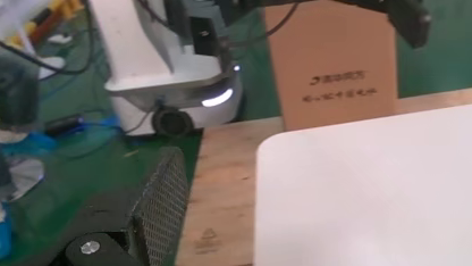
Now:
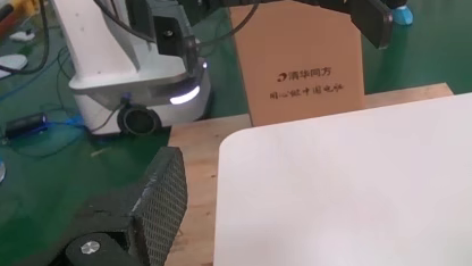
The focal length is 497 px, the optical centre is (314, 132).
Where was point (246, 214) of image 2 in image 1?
[282, 216]
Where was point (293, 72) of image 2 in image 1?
[326, 75]
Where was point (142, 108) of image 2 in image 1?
[175, 110]
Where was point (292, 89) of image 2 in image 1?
[325, 92]
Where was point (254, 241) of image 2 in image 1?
[290, 244]
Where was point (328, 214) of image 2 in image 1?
[364, 218]
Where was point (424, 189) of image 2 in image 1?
[461, 194]
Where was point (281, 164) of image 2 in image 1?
[316, 167]
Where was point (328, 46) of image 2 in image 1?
[360, 49]
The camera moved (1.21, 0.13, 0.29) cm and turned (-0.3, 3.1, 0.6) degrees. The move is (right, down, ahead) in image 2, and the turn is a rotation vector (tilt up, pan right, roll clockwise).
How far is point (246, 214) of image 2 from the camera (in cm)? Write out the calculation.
In image 1: (282, 216)
Lens distortion: small
Without the rotation = (282, 216) rotated by (0.3, -3.1, -0.6) degrees = (256, 214)
Parallax in x = 256 - 246 = 10 px
Pixels from centre = 256 - 314 = -58 px
Depth = (focal length · move right - pixels from centre · move ahead) / parallax = (497 · 1.21 - (-58) · 0.29) / 10 = (601.37 - (-16.82)) / 10 = 618.19 / 10 = 61.8 cm
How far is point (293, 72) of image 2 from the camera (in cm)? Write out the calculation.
In image 1: (326, 75)
Lens distortion: small
Without the rotation = (326, 75) rotated by (0.3, -3.1, -0.6) degrees = (298, 72)
Parallax in x = 298 - 293 = 5 px, too small to triangulate
Depth ≈ 138.8 cm
